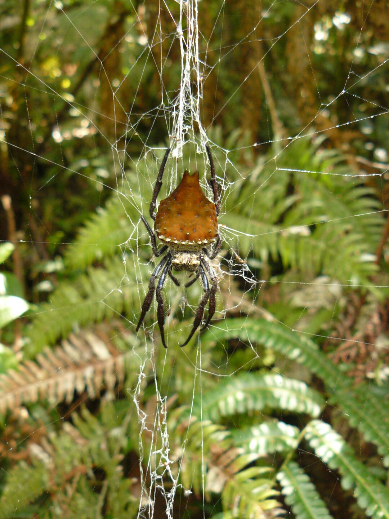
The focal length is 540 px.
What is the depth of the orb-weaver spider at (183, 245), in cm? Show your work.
Opposite edges: (170, 149), (161, 341)
True size: about 5.0 cm
Size in the image = sqrt((170 - 161)^2 + (341 - 149)^2) = 192 px
Depth = focal length * true size / size in the image = 540 * 5.0 / 192 = 14.1 cm
